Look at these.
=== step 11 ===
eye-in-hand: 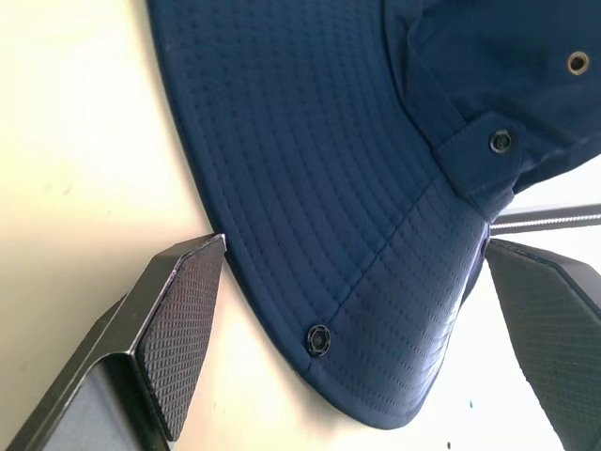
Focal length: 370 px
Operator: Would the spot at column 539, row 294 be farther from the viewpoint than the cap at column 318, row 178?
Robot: no
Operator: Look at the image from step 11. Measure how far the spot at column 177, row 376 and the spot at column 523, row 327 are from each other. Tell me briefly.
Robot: About 3.0 inches apart.
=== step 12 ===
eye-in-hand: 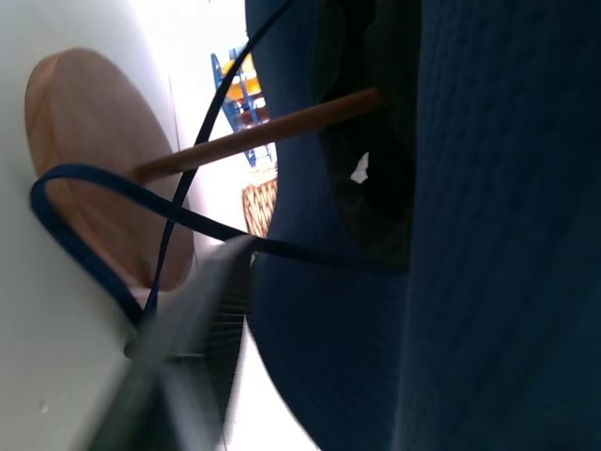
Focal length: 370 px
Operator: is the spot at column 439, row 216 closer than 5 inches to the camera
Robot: yes
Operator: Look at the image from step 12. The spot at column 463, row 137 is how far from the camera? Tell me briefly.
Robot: Somewhere near 3.0 inches.
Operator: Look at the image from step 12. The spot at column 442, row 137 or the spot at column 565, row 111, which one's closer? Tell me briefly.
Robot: It's the spot at column 565, row 111.
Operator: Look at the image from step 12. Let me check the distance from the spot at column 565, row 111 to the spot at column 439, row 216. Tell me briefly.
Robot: About 1.2 inches, straight-line.
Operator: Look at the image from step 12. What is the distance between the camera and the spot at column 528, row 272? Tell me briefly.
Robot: Estimated at 2.6 inches.
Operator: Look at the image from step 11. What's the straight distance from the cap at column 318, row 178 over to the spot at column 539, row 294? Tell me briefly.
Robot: About 3.1 inches.
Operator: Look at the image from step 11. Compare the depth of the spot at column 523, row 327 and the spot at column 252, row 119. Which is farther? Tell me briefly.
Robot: The spot at column 252, row 119, it's more distant.
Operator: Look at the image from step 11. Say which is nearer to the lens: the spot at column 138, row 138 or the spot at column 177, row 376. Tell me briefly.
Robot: Pretty sure it's the spot at column 177, row 376.
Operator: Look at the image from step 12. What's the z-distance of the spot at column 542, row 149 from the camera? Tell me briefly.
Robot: The camera is 2.5 inches from the spot at column 542, row 149.
